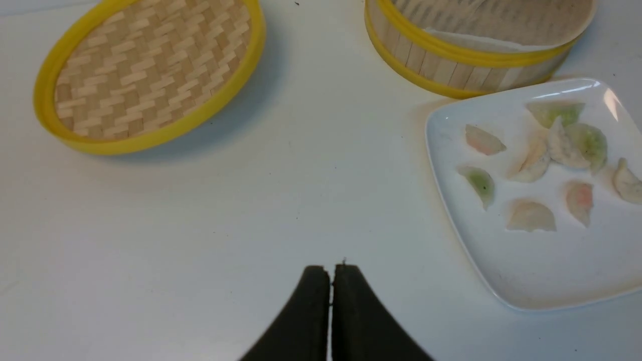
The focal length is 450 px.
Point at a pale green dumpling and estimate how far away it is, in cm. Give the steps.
Position in the image: (544, 111)
Edge pixels: (532, 114), (580, 114)
Size in the image = 580 - 532 = 48 px
Actual size: about 5.4 cm
Depth = focal length * actual size / size in the image = 450 * 5.4 / 48 = 50.6 cm
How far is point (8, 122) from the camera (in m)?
0.508
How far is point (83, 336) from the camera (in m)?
0.409
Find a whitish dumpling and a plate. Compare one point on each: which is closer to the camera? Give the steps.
Whitish dumpling: pixel (482, 141), depth: about 49.5 cm
Plate: pixel (569, 267), depth: about 44.4 cm
Comparison: 44.4 < 49.5
Answer: plate
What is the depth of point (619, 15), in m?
0.604
